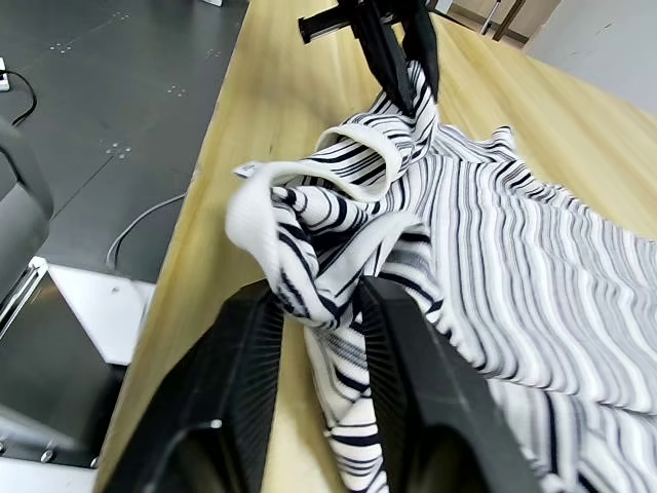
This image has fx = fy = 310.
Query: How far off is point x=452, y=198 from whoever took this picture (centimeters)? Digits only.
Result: 21.1
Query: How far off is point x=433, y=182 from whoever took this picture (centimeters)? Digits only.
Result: 21.6
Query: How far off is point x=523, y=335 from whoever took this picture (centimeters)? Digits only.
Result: 15.8
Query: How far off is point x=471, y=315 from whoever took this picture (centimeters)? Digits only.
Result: 15.6
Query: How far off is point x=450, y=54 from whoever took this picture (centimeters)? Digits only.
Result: 46.5
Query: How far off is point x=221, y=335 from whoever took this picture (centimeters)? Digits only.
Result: 6.6
